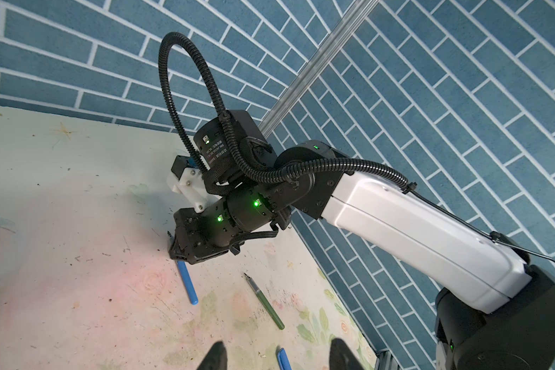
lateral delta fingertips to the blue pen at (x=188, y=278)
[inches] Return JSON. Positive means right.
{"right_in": -5.4}
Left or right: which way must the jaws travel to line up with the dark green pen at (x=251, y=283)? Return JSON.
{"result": "left"}
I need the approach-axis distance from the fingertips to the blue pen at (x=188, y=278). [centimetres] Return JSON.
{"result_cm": 23.2}
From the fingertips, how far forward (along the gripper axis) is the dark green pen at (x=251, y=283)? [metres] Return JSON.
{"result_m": 0.296}
